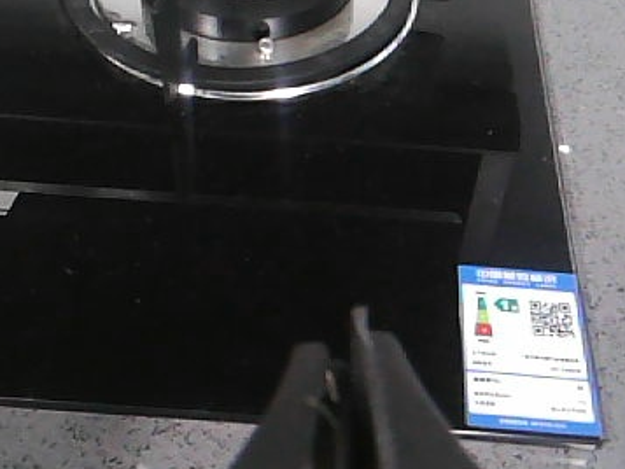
the spot at column 51, row 335 distance to camera = 315 millimetres
estimated depth of the spot at column 436, row 196 = 358 millimetres
the spot at column 72, row 18 depth from viewpoint = 408 millimetres
